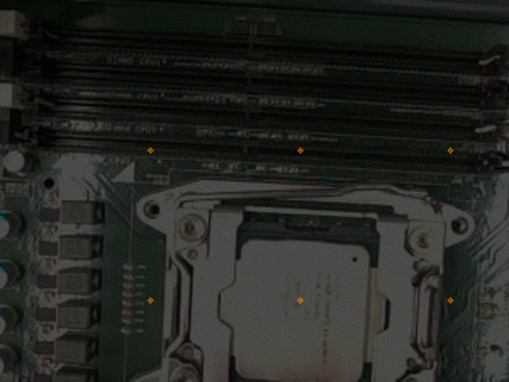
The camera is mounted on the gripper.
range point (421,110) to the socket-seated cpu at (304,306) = 7.0 centimeters.
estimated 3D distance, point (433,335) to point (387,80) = 8.0 centimeters.
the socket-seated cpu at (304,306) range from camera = 20.1 centimeters.
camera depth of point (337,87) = 20.8 centimeters.
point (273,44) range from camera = 20.8 centimeters.
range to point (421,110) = 20.8 centimeters.
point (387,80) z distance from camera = 20.8 centimeters.
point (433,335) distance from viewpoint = 20.3 centimeters.
